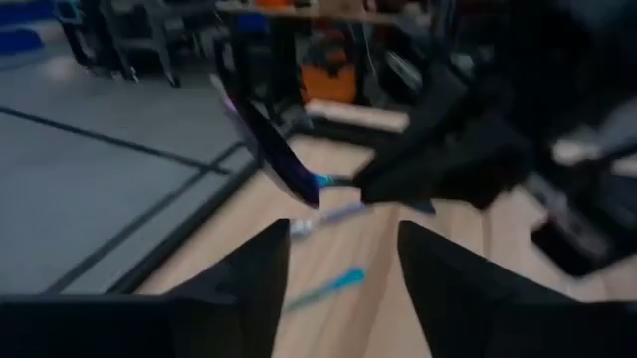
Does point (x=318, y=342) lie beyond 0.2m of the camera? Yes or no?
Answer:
Yes.
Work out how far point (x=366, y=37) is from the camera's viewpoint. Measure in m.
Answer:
2.73m.
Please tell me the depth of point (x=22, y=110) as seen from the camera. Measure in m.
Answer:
2.83m.
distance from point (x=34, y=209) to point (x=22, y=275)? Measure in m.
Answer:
0.53m.
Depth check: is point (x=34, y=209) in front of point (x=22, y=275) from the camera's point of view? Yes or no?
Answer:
No.
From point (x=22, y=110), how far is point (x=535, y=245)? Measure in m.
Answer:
3.88m.
